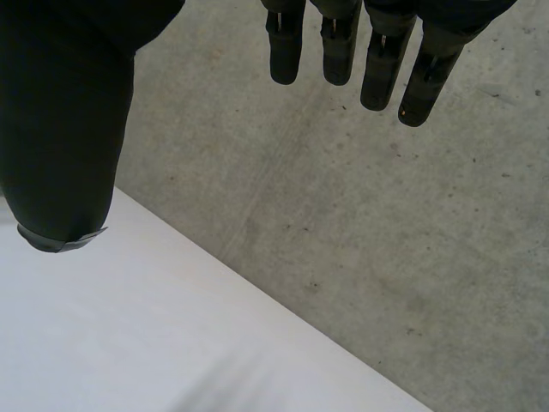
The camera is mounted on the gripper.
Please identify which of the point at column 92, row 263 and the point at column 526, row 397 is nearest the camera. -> the point at column 92, row 263
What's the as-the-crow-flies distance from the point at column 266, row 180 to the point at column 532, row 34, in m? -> roughly 0.555 metres
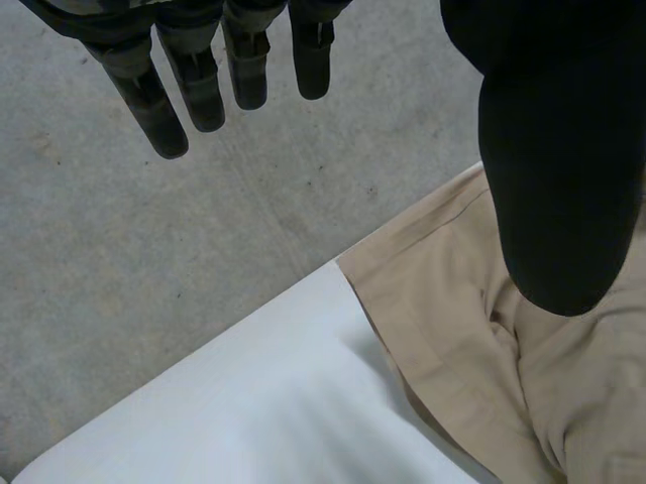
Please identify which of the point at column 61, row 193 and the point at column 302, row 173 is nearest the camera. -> the point at column 61, row 193
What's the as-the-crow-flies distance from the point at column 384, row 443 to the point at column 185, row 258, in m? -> roughly 0.487 metres
